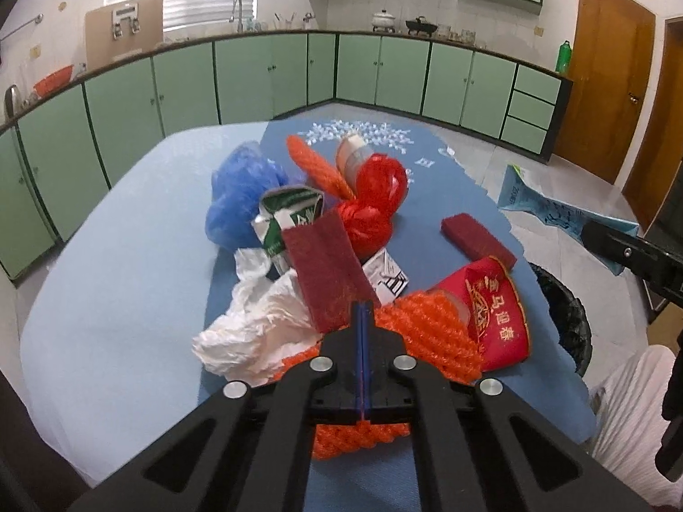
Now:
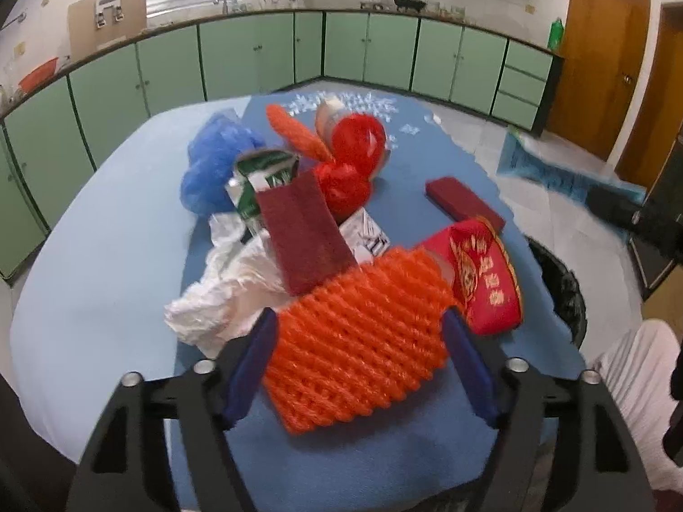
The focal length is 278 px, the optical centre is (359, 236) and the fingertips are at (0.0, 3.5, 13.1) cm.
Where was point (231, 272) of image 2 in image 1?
[260, 309]
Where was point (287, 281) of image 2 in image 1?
[313, 318]
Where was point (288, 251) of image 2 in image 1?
[315, 290]
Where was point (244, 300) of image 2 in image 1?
[272, 335]
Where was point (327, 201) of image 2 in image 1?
[351, 242]
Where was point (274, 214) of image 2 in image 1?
[301, 253]
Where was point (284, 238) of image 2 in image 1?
[311, 277]
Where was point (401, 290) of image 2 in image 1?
[422, 332]
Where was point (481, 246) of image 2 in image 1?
[494, 284]
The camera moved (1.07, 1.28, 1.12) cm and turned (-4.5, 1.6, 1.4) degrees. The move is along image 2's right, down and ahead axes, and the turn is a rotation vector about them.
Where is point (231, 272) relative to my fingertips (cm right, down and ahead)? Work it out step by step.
Same point in image 1: (260, 309)
Lens distortion: too large to triangulate
Estimated depth ≈ 15.1 cm
Right of the camera ≈ -7.5 cm
Down from the camera ≈ 2.1 cm
From the fingertips = (right, down, depth) - fingertips = (-7.5, 2.1, 15.1) - (0.0, 3.5, 13.1) = (-7.5, -1.4, 2.0) cm
Would the fingertips close on that exact spot? no
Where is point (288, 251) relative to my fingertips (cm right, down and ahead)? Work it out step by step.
Same point in image 1: (315, 290)
Lens distortion: small
With the camera's turn undone = (315, 290) rotated by (4.5, -1.6, -1.4) degrees = (309, 269)
Disparity in x = 309 - 288 = 21 px
Pixels from centre = 309 - 359 = -50 px
Depth = (focal length · move right - pixels from centre · move ahead) / disparity = (278 · 1.07 - (-50) · 1.12) / 21 = (297.46 - (-56)) / 21 = 353.46 / 21 = 16.8 cm
Right of the camera = (x - centre x) · depth / focal length = (288 - 359) · 16.8 / 278 = -4.3 cm
Down from the camera = (y - centre y) · depth / focal length = (251 - 236) · 16.8 / 278 = 0.9 cm
From the fingertips = (right, down, depth) - fingertips = (-4.3, 0.9, 16.8) - (0.0, 3.5, 13.1) = (-4.3, -2.6, 3.7) cm
Would the fingertips close on that exact spot? no
